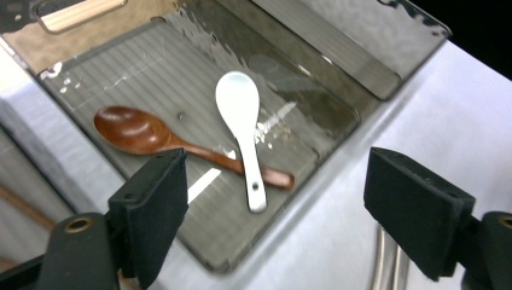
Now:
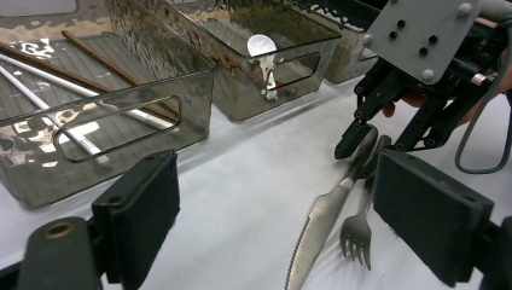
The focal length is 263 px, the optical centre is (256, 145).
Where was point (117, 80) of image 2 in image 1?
[30, 224]
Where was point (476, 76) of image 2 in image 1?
out of view
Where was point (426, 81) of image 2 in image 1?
out of view
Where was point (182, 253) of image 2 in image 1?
out of view
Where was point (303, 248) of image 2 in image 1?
out of view
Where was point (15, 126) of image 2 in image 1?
out of view
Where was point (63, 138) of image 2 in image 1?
out of view
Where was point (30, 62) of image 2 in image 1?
out of view
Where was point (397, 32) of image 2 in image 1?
out of view
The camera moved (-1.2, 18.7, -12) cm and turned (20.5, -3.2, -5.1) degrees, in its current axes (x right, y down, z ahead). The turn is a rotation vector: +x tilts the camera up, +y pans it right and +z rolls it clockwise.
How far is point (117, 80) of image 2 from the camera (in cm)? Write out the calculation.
Same point in image 1: (30, 224)
Lens distortion: small
Corrected for the turn = (30, 224) rotated by (-20.5, 3.2, 5.1) degrees = (7, 312)
Parallax in y = 312 − 80 = 232 px
Pixels from centre = 312 − 145 = 167 px
Depth = (focal length × move down − pixels from centre × move ahead) / parallax = (263 × 18.7 − 167 × (-12)) / 232 = (4918.1 − (-2004)) / 232 = 6922.1 / 232 = 29.8 cm
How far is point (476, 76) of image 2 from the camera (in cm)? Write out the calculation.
Same point in image 1: out of view, so can't triangulate
Depth by eye ≈ 15.8 cm
